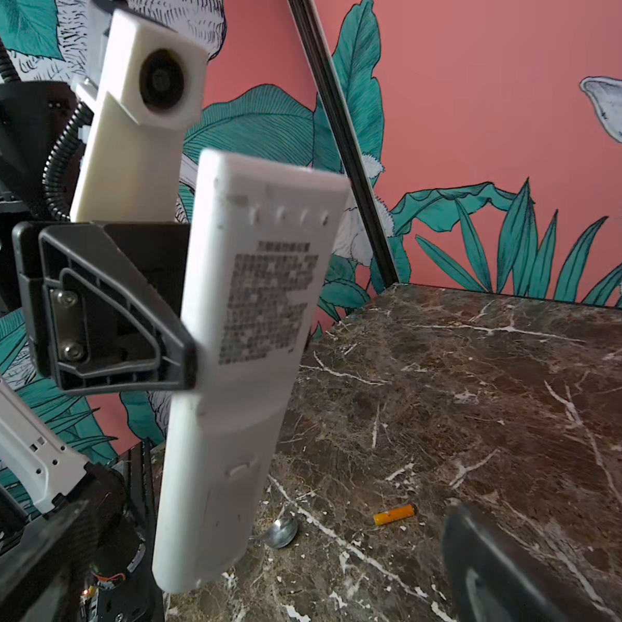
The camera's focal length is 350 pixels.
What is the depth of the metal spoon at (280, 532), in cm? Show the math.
True size ≈ 4.6 cm
Edges: (266, 544), (297, 520)
Apparent size = √((297 − 266)² + (544 − 520)²) = 39 px
Distance = focal length × true size ÷ apparent size = 350 × 4.6 ÷ 39 = 41.3 cm
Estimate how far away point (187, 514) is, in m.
0.138
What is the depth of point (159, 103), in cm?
14.4
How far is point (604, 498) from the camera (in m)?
0.313
